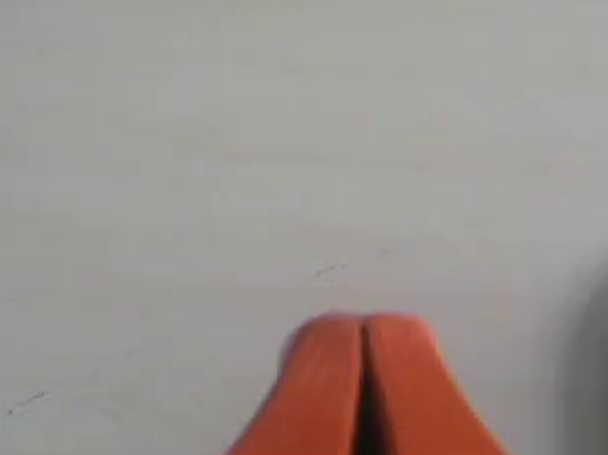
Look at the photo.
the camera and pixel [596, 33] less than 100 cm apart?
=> yes
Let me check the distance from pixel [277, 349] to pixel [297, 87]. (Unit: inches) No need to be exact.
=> 6 in
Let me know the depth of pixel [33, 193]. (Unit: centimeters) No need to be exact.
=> 40 cm
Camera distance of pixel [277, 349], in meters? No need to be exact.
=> 0.35 m
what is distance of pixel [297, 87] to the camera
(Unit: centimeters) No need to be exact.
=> 47 cm
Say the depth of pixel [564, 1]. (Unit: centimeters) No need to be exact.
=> 55 cm
